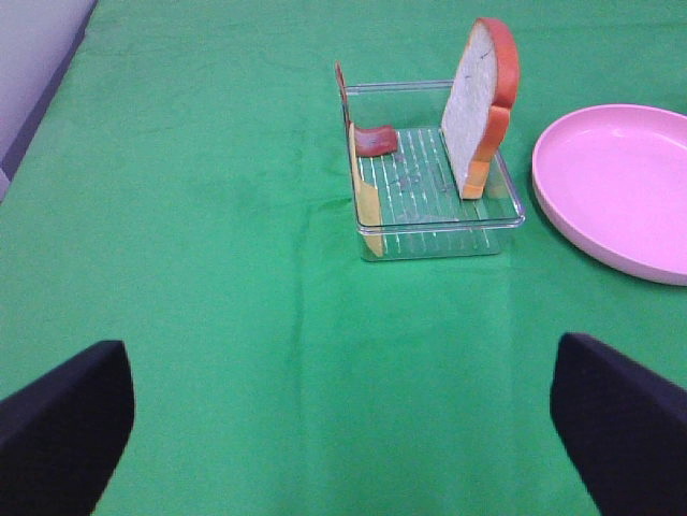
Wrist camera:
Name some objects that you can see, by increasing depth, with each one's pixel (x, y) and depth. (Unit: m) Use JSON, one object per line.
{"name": "wire dish rack", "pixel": [408, 203], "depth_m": 0.487}
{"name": "pink plate", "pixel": [612, 178], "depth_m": 0.499}
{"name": "red object", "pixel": [382, 140], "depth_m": 0.528}

